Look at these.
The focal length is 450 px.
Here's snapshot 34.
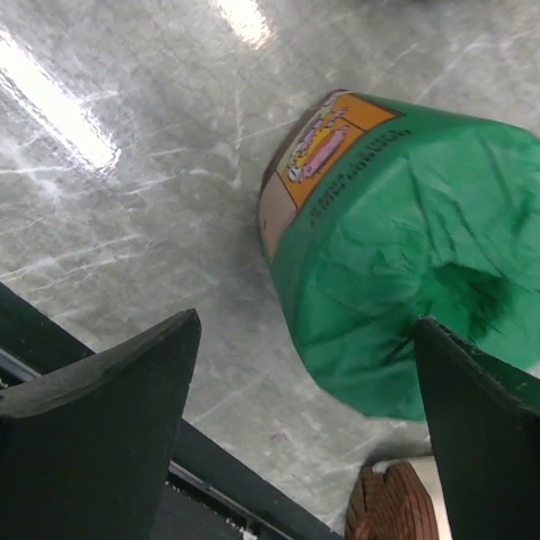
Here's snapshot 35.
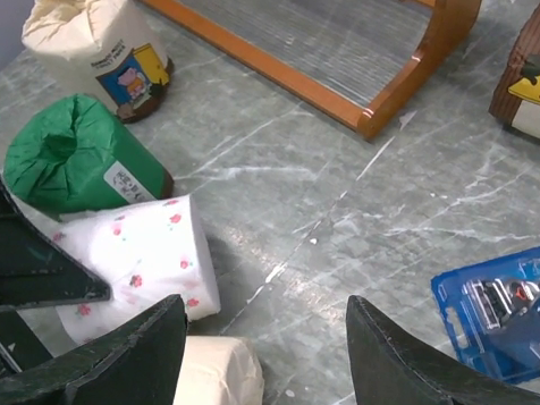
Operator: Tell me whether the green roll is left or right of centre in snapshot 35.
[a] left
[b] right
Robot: a
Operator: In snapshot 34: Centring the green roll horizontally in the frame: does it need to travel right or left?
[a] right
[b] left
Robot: b
